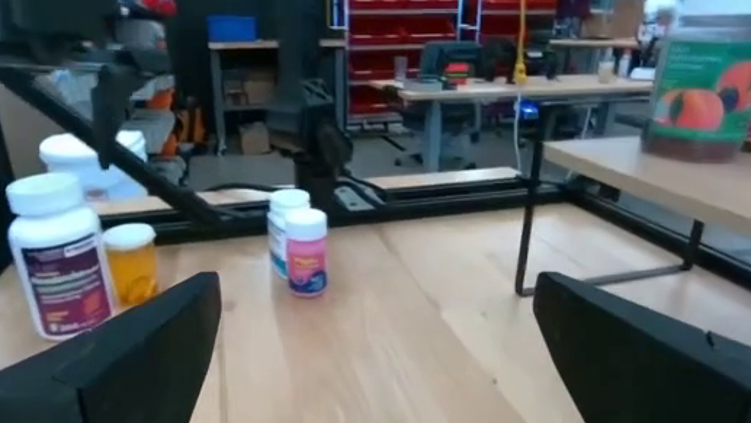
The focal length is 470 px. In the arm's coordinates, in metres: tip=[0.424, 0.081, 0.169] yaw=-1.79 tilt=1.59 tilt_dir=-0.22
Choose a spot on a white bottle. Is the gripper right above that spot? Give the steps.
White bottle: at (54, 234)
Going straight down, the gripper lands: below the image
Gap right in the image ≈ -0.225 m
Gap up in the image ≈ 0.231 m
Image right, in the arm's axes = (cos(yaw), sin(yaw)) = (cos(-1.79), sin(-1.79)) = (-0.217, -0.976)
Image up, in the arm's axes = (-sin(yaw), cos(yaw)) = (0.976, -0.217)
Move = gap right × image right + gap up × image up = -0.225 × (-0.217, -0.976) + 0.231 × (0.976, -0.217) = (0.274, 0.169) m
Target = tip + move = (0.424, 0.081) + (0.274, 0.169) = (0.698, 0.250) m
Distance to move = √(0.274² + 0.169²) = 0.322 m
Lined up (within 0.02 m)? 0.322 ≥ 0.02, so no
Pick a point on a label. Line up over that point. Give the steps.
Label: at (63, 266)
Going straight down, the gripper lands: below the image
Gap right in the image ≈ -0.223 m
Gap up in the image ≈ 0.230 m
Image right, in the arm's axes = (cos(yaw), sin(yaw)) = (cos(-1.79), sin(-1.79)) = (-0.217, -0.976)
Image up, in the arm's axes = (-sin(yaw), cos(yaw)) = (0.976, -0.217)
Move = gap right × image right + gap up × image up = -0.223 × (-0.217, -0.976) + 0.230 × (0.976, -0.217) = (0.273, 0.168) m
Target = tip + move = (0.424, 0.081) + (0.273, 0.168) = (0.697, 0.249) m
Distance to move = √(0.273² + 0.168²) = 0.321 m
Lined up to begin with (within 0.02 m)? 0.321 ≥ 0.02, so no
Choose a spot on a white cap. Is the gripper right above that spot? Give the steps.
White cap: at (44, 194)
Going straight down, the gripper lands: below the image
Gap right in the image ≈ -0.229 m
Gap up in the image ≈ 0.238 m
Image right, in the arm's axes = (cos(yaw), sin(yaw)) = (cos(-1.79), sin(-1.79)) = (-0.217, -0.976)
Image up, in the arm's axes = (-sin(yaw), cos(yaw)) = (0.976, -0.217)
Move = gap right × image right + gap up × image up = -0.229 × (-0.217, -0.976) + 0.238 × (0.976, -0.217) = (0.282, 0.172) m
Target = tip + move = (0.424, 0.081) + (0.282, 0.172) = (0.706, 0.253) m
Distance to move = √(0.282² + 0.172²) = 0.330 m
Lined up (within 0.02 m)? 0.330 ≥ 0.02, so no
